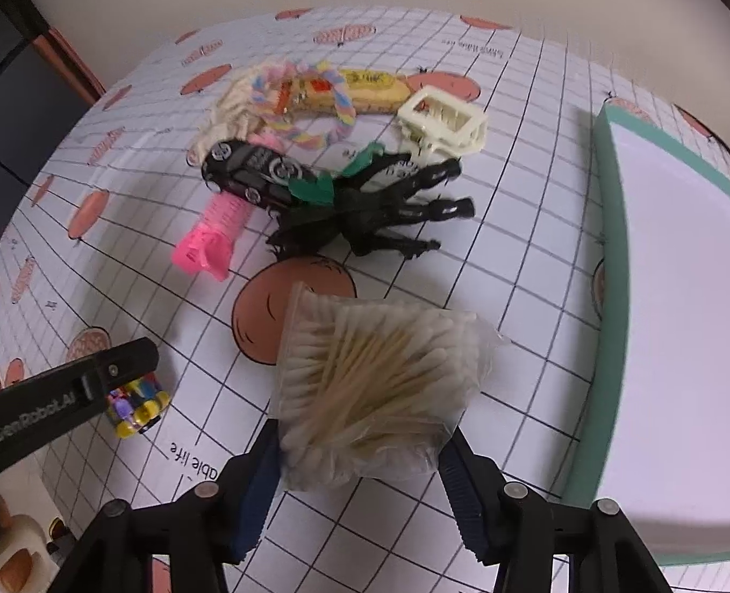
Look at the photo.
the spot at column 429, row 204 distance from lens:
16 cm
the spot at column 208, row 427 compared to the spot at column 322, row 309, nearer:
The spot at column 322, row 309
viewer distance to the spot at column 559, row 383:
14 cm
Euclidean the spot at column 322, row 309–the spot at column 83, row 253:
28 cm
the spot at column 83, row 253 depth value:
23 cm
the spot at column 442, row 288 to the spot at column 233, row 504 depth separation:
10 cm
